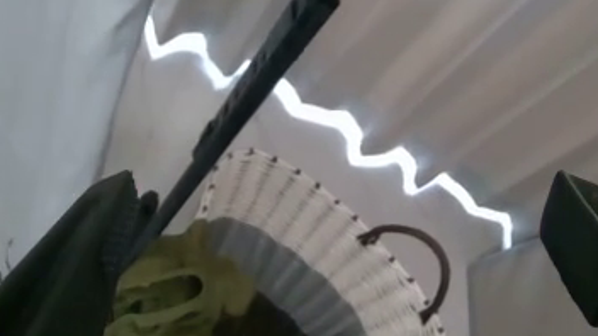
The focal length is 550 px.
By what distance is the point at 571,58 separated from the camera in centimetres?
115.9

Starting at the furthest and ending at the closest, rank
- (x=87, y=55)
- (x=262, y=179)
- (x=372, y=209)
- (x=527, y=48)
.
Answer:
(x=372, y=209) → (x=527, y=48) → (x=262, y=179) → (x=87, y=55)

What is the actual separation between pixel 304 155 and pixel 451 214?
48.1cm

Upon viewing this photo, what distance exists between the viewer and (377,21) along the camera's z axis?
1211mm

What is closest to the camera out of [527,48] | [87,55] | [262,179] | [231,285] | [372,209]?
[87,55]

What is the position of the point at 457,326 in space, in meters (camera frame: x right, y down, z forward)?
(0.424, 0.424, 1.440)

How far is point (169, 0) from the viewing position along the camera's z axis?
1.27 metres

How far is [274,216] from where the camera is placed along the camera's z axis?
82.4 centimetres

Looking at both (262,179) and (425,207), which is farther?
(425,207)

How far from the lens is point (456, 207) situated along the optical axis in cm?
158.1

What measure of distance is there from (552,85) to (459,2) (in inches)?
11.59

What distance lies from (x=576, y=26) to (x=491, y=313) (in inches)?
29.53

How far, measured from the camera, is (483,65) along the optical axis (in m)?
1.24

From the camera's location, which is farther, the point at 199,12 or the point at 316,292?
the point at 199,12

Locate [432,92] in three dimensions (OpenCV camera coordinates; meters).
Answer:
(0.318, -0.181, 1.325)

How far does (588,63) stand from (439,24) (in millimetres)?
323

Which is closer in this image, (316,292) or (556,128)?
(316,292)

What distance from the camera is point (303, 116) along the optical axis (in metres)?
1.47

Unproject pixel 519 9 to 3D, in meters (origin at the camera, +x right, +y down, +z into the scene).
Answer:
(0.441, -0.319, 1.116)

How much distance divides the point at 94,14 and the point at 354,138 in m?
1.22

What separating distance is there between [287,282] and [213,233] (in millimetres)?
158

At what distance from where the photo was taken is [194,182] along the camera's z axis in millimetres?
705

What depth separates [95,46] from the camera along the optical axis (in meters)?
0.34
